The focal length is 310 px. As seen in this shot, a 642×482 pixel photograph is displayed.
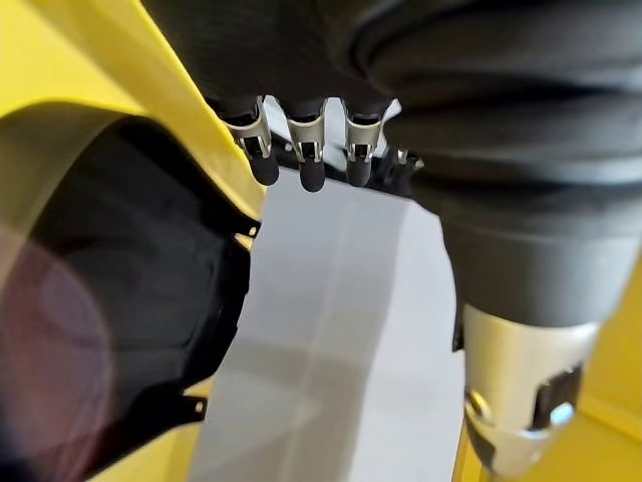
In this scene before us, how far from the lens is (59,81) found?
0.419 feet

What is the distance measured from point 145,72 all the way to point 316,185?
0.114 m

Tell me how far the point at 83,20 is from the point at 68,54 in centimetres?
1.8

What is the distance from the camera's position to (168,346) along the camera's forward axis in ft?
0.791

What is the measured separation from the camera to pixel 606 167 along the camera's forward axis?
0.045m

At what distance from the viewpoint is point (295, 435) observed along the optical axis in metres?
0.637

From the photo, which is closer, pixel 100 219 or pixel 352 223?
pixel 100 219

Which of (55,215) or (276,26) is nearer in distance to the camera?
(276,26)

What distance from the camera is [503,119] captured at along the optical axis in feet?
0.150

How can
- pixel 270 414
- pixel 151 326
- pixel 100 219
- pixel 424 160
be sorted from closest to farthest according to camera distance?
pixel 424 160
pixel 100 219
pixel 151 326
pixel 270 414

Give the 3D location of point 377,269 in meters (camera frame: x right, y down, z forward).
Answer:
(0.107, 0.023, 0.662)

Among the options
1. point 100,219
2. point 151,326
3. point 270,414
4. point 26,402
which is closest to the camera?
point 26,402

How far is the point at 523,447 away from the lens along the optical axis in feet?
0.229

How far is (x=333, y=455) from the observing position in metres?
0.639

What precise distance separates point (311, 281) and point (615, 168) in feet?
2.024

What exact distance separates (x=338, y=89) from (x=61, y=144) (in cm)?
12.4

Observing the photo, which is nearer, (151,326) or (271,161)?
(271,161)

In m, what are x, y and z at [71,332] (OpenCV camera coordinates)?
(-0.126, 0.037, 0.156)

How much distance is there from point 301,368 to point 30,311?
1.820 ft

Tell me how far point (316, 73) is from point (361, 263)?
1.962 feet

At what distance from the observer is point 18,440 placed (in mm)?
130

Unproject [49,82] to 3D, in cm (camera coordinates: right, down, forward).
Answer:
(-11.0, -7.0, 12.4)

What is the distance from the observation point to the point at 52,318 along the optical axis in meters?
0.144
